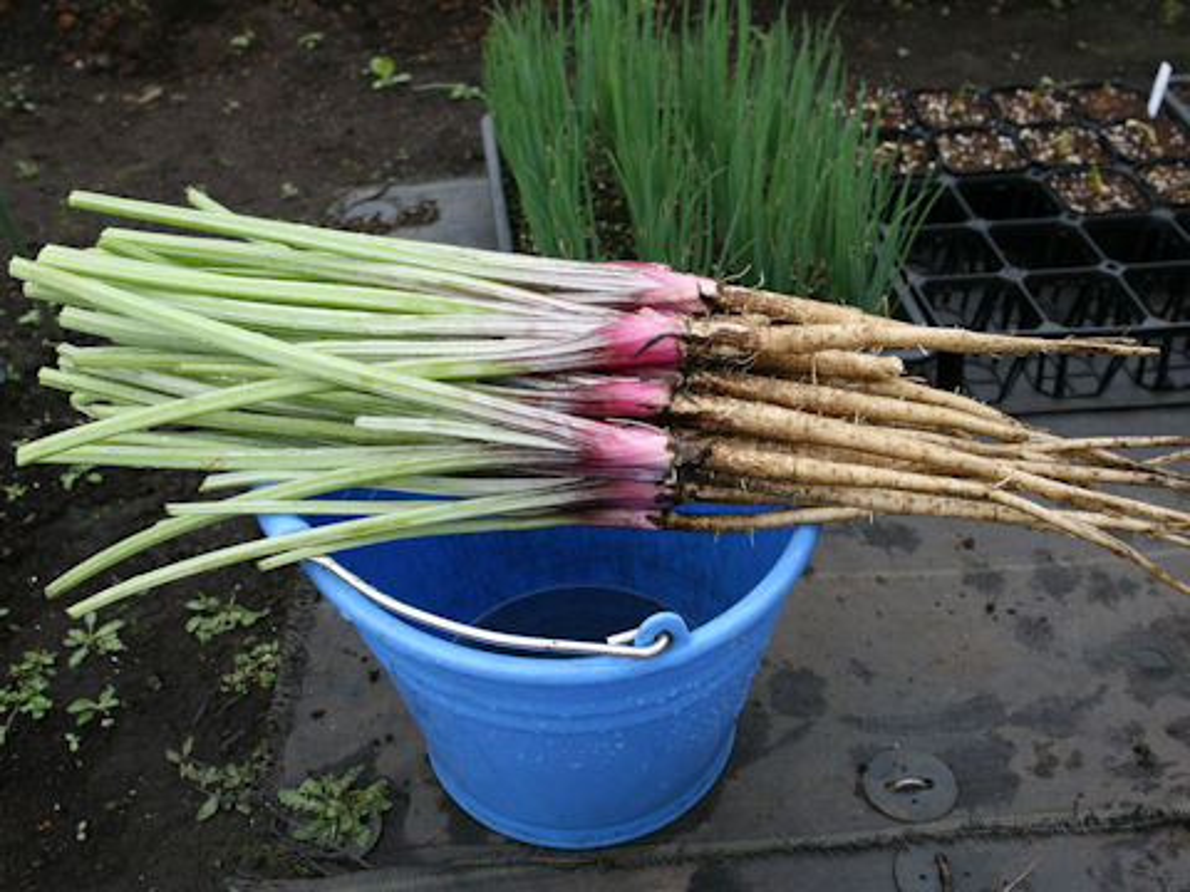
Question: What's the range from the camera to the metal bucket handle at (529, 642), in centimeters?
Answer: 76.3

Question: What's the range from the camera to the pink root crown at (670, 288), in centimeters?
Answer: 86.7

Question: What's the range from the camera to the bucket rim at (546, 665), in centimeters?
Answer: 77.5

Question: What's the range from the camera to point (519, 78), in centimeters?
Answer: 125.4

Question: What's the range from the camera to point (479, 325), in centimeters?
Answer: 84.5

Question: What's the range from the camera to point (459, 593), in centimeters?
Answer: 103.4

